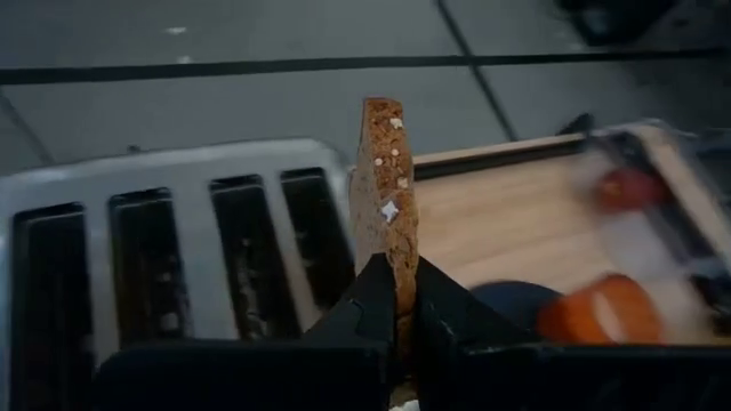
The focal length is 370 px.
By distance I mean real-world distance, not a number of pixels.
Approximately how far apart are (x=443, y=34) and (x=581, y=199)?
1.803m

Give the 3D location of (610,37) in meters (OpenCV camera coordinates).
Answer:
(1.684, -1.192, 2.539)

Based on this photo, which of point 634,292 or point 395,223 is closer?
point 395,223

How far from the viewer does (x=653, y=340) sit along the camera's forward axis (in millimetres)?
393

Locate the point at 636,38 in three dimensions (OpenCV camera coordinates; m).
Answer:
(1.949, -1.236, 2.649)

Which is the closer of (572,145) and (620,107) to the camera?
(572,145)

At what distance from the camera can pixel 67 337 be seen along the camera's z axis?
196 mm

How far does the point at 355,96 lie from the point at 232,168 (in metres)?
1.543

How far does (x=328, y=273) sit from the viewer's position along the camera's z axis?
24.7cm

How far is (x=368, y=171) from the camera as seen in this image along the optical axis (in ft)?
0.352

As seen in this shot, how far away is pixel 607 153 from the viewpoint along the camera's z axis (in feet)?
2.113

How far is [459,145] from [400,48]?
0.646m

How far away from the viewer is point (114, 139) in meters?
1.309

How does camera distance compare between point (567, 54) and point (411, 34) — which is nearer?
point (411, 34)

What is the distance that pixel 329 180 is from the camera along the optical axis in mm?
277

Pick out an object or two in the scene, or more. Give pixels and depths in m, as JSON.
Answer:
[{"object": "toast slice", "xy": [388, 171], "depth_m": 0.098}]

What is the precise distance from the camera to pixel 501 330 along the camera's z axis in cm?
6.2

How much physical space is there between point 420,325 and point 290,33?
1955 mm
